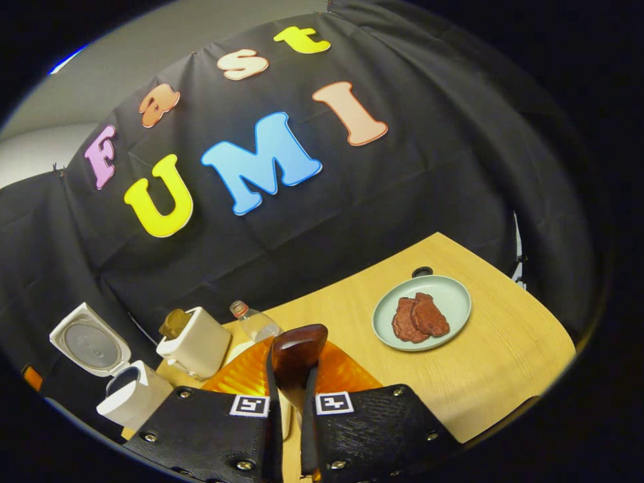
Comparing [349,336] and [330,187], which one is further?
[330,187]

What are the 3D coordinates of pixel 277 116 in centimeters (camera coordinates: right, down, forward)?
(-13.1, -47.6, 59.7)

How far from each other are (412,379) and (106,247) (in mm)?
1264

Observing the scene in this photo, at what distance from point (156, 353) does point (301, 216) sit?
3.736 ft

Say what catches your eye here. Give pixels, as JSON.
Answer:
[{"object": "light wooden tabletop", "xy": [496, 349]}]

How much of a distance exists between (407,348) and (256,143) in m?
0.741

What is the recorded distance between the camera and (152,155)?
1.934 ft

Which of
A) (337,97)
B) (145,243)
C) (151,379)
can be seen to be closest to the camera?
(151,379)

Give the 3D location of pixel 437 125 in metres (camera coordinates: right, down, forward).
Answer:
(0.426, -0.458, 0.573)

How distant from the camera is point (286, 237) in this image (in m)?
0.698

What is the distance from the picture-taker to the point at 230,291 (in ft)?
2.429

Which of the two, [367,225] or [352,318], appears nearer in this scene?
[352,318]

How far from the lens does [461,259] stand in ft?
1.449

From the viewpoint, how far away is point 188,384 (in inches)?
16.04

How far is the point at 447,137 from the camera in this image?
0.582 m

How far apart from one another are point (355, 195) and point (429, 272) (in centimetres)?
35.2

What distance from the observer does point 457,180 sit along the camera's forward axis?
62.9 centimetres

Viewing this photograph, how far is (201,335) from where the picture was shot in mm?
475
